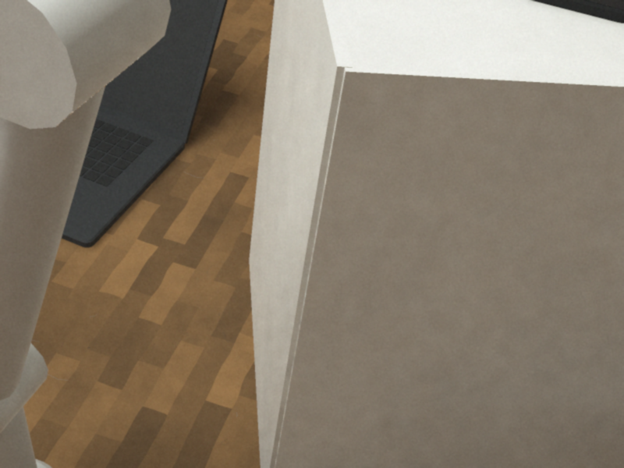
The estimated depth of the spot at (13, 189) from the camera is 35.2 centimetres.
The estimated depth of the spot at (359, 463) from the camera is 66.3 centimetres.
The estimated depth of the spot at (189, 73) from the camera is 104.5 centimetres.
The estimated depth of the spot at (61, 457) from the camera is 72.2 centimetres.
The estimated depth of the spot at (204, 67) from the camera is 103.9 centimetres.
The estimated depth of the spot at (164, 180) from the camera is 101.8 centimetres.
